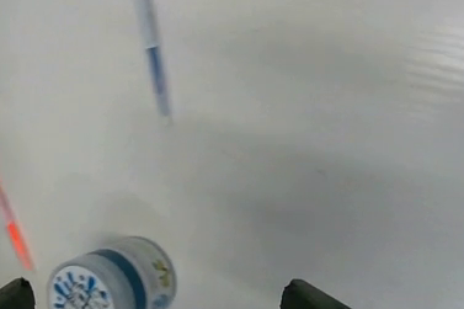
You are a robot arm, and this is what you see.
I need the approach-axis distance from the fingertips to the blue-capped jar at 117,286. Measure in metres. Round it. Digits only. 0.09
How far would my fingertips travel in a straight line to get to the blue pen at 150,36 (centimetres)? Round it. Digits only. 23
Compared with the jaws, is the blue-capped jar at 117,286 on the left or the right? left
